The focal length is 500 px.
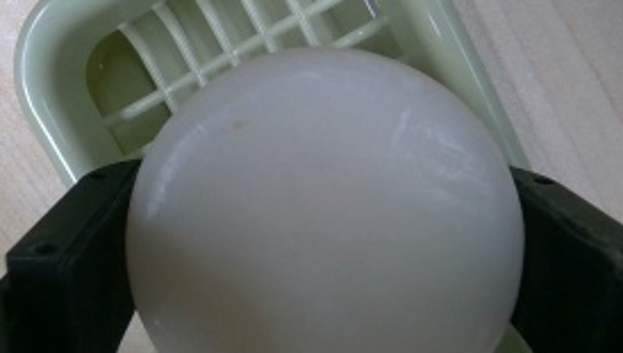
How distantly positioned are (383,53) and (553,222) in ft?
0.174

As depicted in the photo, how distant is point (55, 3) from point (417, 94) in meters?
0.071

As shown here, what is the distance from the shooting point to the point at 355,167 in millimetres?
72

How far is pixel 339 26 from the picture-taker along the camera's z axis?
0.370ft

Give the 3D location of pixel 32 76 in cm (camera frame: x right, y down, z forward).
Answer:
(-5.5, -2.0, 9.2)

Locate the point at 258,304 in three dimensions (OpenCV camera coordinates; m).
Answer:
(-0.008, 0.019, 0.075)

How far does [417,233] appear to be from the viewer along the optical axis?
0.074 metres

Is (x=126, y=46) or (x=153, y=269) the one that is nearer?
(x=153, y=269)

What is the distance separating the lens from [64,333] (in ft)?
0.209

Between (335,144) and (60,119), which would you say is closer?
(335,144)

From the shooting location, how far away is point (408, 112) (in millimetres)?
72

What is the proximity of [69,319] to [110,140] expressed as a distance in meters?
0.052

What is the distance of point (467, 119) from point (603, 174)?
3.15 inches

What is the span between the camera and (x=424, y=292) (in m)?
0.076

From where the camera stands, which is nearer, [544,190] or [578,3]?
[544,190]

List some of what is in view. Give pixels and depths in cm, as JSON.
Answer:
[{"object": "smooth white ball", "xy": [321, 240], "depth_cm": 7.3}, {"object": "pale green square tray", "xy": [55, 42], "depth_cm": 9.2}]

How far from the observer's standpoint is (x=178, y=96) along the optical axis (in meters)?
0.116

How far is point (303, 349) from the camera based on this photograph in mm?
76
